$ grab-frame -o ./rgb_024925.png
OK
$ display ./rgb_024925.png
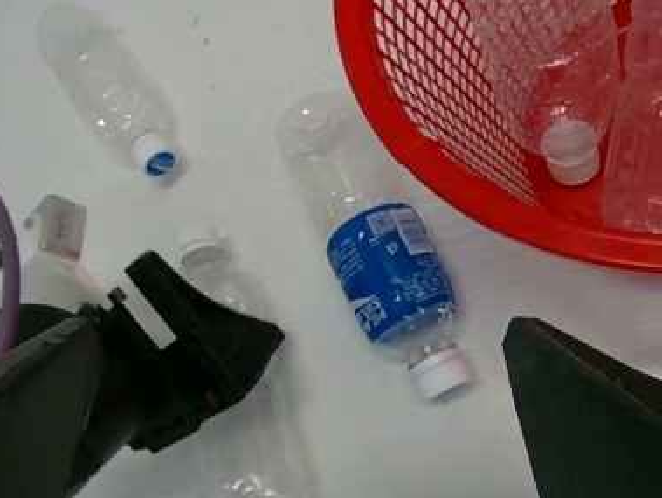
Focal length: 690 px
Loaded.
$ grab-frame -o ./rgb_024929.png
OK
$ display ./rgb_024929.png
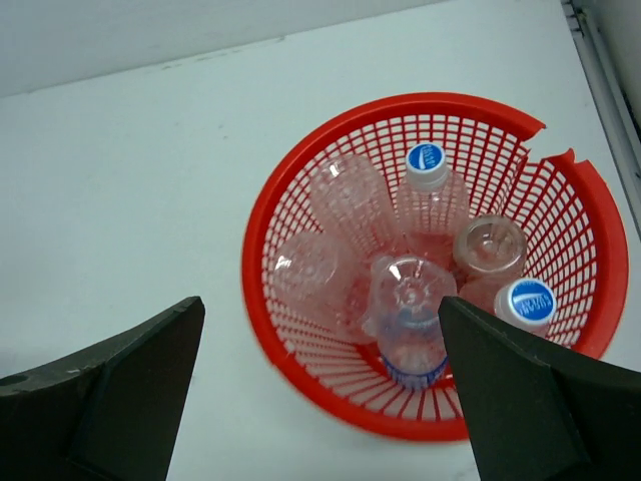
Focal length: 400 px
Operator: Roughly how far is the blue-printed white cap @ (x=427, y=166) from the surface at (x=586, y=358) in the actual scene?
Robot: ~21.8 centimeters.
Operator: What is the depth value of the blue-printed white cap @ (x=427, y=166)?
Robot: ~28.5 centimeters.
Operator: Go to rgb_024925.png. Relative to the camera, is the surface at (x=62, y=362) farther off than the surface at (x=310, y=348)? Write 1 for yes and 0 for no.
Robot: 0
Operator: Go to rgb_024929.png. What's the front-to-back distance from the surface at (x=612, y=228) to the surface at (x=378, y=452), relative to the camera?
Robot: ~17.1 centimeters.
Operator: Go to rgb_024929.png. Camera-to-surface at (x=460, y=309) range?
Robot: ~12.7 centimeters.
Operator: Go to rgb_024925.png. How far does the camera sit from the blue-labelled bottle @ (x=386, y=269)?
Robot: ~40.3 centimeters.
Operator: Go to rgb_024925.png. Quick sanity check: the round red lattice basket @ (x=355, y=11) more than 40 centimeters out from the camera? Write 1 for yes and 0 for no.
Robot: 0
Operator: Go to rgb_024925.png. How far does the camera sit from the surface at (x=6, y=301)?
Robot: ~28.0 centimeters.
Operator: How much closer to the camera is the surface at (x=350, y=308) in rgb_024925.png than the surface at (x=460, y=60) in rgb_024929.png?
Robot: 11.7 centimeters.
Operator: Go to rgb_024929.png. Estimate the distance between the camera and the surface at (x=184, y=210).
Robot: ~60.1 centimeters.
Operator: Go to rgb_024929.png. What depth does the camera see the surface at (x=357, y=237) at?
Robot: ~31.2 centimeters.
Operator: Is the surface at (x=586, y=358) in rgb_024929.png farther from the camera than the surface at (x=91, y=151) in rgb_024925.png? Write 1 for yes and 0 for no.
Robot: 0
